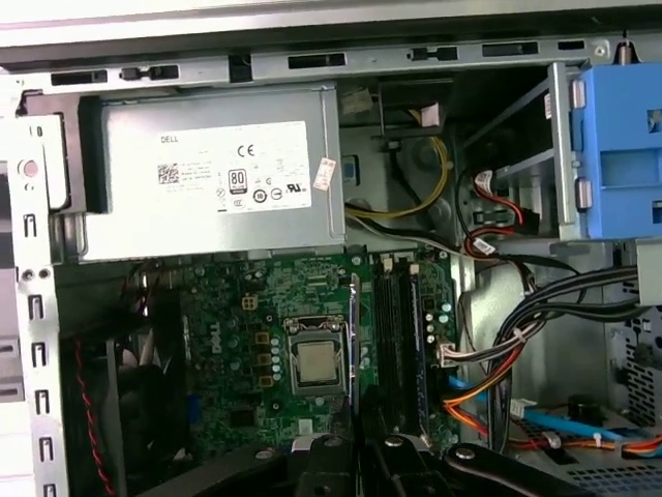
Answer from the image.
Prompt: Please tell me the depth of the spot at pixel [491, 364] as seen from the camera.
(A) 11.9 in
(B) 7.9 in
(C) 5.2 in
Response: A

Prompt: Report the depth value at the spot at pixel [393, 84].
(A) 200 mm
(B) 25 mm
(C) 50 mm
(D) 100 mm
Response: A

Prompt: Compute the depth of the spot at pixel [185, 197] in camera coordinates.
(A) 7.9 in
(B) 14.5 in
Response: A

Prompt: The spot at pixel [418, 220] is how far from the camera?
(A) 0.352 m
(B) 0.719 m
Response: A

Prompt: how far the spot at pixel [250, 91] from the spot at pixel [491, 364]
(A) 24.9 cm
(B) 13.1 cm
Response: A

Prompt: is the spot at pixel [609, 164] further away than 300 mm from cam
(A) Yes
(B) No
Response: B

